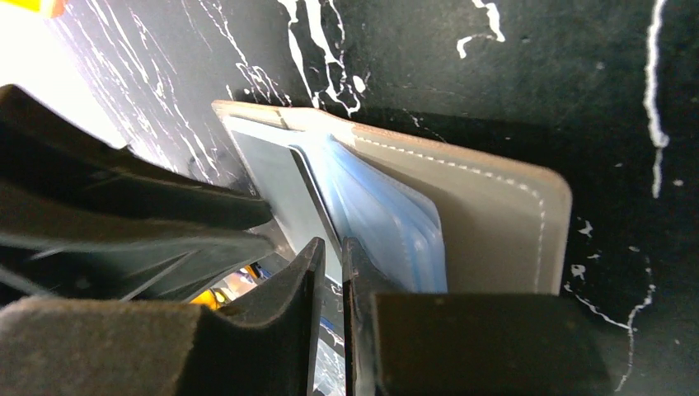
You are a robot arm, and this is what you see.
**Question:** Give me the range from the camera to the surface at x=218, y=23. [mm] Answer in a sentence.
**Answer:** The depth is 136 millimetres.

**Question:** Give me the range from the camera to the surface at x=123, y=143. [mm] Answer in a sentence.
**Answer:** The depth is 605 millimetres.

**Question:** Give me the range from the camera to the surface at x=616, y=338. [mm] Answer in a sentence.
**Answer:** The depth is 87 millimetres.

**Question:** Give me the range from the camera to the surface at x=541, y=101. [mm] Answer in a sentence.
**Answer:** The depth is 67 millimetres.

